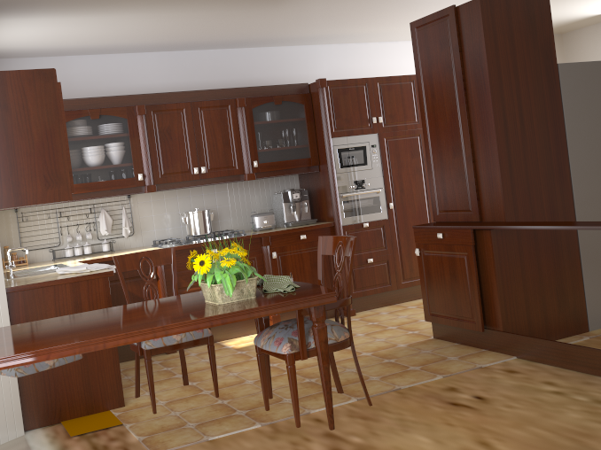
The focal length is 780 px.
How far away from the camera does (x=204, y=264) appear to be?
3.14 meters

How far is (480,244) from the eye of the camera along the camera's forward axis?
4.92m

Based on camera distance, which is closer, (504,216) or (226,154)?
(504,216)

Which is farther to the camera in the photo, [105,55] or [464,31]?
[105,55]

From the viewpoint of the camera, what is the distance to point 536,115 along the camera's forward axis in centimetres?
496

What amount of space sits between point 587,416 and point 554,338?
1.46m

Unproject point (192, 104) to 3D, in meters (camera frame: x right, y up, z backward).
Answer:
(-0.87, 0.98, -6.29)

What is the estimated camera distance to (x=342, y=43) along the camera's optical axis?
7.42 m

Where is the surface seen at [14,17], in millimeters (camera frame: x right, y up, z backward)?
(-1793, 1304, -4836)

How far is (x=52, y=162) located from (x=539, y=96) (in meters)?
3.02

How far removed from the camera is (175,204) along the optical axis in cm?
670

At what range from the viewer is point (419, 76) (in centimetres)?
540

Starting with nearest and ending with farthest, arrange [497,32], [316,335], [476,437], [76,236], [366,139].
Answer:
[316,335] → [476,437] → [497,32] → [76,236] → [366,139]

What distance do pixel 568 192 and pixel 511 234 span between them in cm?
55

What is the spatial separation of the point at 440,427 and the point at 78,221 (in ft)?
12.3

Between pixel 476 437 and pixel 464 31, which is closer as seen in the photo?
pixel 476 437

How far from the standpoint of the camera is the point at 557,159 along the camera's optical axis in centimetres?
503

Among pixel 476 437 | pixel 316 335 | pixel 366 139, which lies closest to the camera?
pixel 316 335

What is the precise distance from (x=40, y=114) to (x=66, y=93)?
1.91 meters

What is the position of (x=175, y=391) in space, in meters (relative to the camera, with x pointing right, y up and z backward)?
(-0.78, -1.03, -4.89)

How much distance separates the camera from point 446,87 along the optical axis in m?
5.15

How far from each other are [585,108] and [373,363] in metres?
2.17

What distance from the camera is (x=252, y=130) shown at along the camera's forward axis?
6.51m
